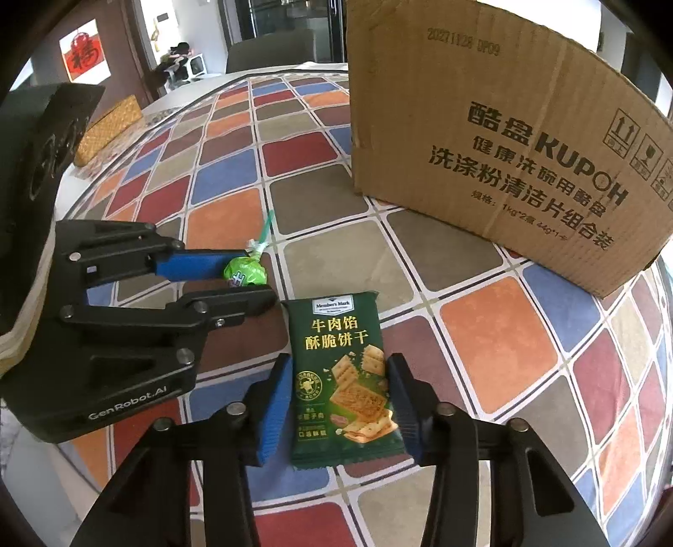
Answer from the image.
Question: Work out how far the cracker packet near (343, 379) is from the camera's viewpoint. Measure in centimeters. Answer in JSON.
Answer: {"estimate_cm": 11.1}

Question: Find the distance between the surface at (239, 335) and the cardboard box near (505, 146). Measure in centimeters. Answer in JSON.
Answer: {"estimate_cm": 17.6}

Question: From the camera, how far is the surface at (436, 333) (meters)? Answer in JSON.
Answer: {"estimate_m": 0.131}

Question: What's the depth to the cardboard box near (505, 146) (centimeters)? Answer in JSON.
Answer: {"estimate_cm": 9.7}

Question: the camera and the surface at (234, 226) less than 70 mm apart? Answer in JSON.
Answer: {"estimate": false}

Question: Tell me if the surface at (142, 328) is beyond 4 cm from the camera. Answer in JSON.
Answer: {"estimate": true}

